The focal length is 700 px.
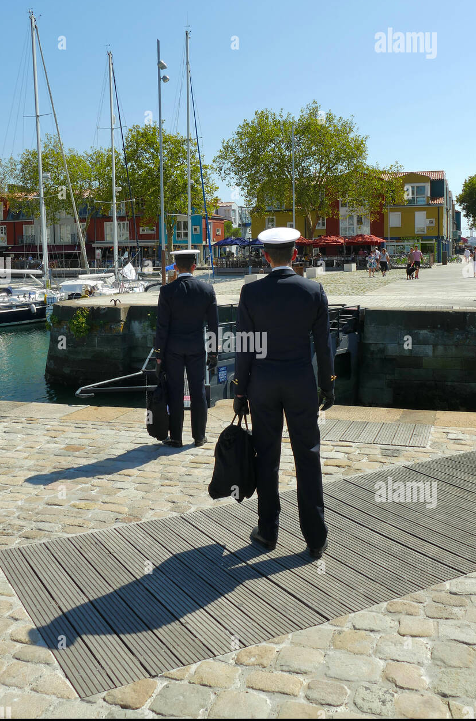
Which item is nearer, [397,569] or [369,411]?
[397,569]

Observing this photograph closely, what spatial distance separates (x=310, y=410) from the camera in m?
4.34

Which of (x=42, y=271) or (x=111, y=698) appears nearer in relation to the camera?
(x=111, y=698)

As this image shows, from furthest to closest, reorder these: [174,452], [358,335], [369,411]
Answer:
[358,335], [369,411], [174,452]

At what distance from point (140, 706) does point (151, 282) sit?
120 feet

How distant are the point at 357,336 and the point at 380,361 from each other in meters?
0.78

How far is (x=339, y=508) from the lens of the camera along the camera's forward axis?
17.7 feet

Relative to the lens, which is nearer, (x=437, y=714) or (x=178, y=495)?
(x=437, y=714)

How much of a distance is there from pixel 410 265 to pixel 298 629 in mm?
31483

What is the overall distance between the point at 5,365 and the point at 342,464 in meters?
19.0

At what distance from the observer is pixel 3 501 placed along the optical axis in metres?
5.65

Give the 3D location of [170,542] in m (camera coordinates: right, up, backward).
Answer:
(-0.47, -1.27, -4.85)

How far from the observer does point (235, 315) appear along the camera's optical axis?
16015 mm

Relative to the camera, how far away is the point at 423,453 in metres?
6.76

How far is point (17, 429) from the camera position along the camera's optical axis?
813cm

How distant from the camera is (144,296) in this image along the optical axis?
2504cm

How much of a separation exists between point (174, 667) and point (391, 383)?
12.9m

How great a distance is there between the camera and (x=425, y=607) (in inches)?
154

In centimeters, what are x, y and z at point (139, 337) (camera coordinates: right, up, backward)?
(-260, 61, -1845)

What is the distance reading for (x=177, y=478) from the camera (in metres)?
6.18

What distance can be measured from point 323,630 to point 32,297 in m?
32.1

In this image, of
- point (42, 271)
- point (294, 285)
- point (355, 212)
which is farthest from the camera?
point (355, 212)

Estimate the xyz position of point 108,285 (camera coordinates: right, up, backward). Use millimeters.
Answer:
(-6192, 3569, -33281)
